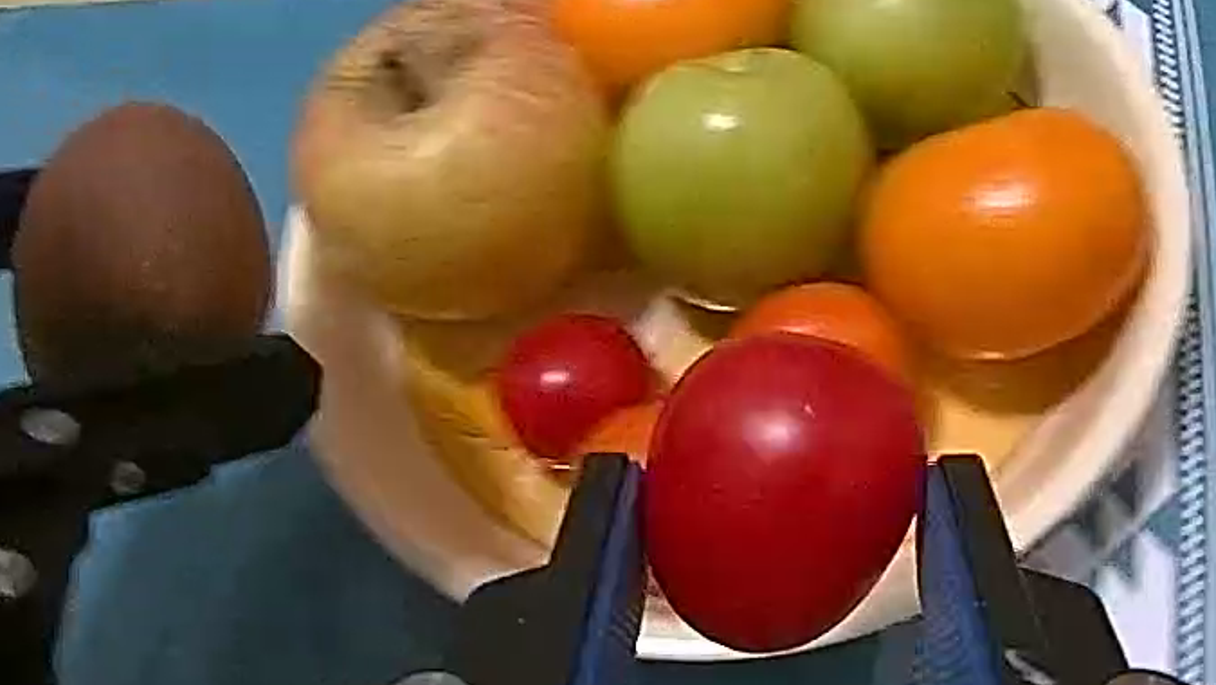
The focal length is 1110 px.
What does the small red tomato seen at 786,449 measure across?
2.9 centimetres, roughly.

The large apple seen at 445,148 vs the small red tomato seen at 786,449, which is nearer the lens?
Closer: the small red tomato

